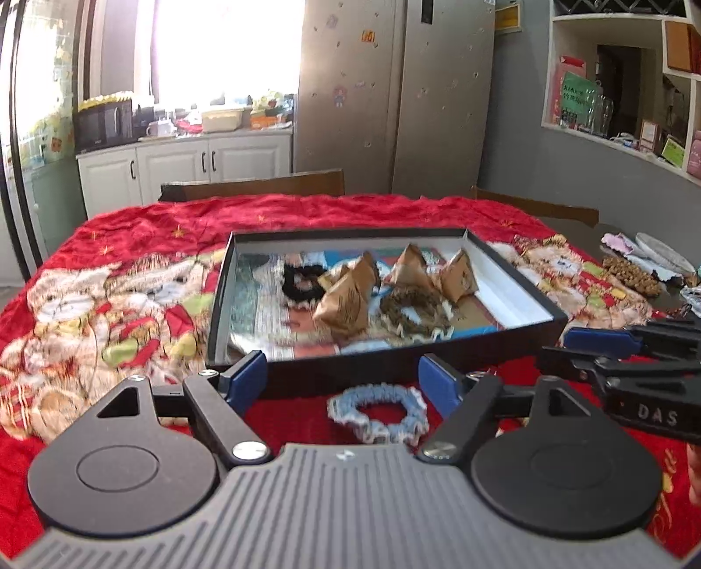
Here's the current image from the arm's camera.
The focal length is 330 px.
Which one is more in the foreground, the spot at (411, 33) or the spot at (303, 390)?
spot at (303, 390)

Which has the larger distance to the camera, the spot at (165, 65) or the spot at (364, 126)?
spot at (165, 65)

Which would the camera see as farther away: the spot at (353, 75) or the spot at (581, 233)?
spot at (353, 75)

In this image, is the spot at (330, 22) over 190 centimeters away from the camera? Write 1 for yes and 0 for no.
0

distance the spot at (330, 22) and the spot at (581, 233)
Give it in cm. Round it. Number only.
121

